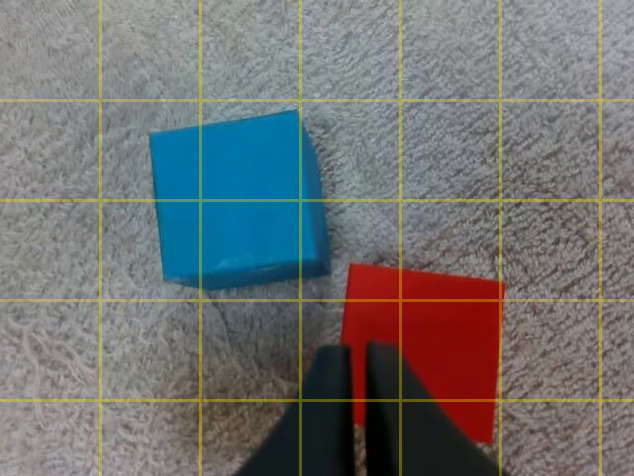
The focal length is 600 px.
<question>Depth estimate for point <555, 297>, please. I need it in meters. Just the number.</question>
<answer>0.181</answer>
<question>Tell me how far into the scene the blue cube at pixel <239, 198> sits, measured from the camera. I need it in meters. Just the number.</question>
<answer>0.147</answer>
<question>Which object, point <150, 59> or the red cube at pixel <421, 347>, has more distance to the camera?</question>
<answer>point <150, 59></answer>
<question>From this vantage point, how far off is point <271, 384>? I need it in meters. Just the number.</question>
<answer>0.181</answer>
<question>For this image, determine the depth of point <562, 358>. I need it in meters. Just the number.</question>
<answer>0.179</answer>
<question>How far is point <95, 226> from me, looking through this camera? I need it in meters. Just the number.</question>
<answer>0.190</answer>
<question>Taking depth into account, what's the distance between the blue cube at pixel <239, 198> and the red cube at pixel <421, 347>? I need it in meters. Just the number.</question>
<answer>0.057</answer>
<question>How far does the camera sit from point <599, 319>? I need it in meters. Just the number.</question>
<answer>0.179</answer>
